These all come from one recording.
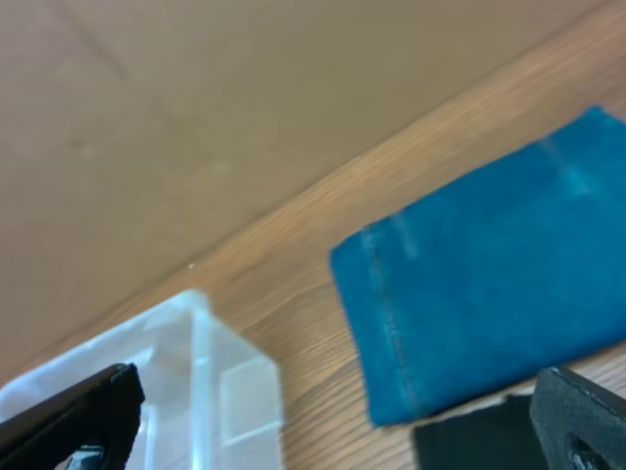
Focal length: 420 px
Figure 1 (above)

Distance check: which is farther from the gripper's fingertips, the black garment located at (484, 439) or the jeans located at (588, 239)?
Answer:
the jeans
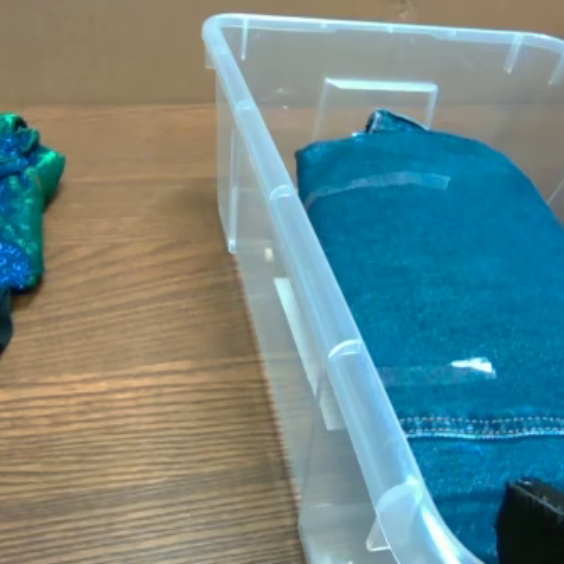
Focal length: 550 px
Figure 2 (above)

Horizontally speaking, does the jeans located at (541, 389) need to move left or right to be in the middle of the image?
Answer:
left
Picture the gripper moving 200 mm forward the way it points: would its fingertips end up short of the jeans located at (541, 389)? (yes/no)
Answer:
no
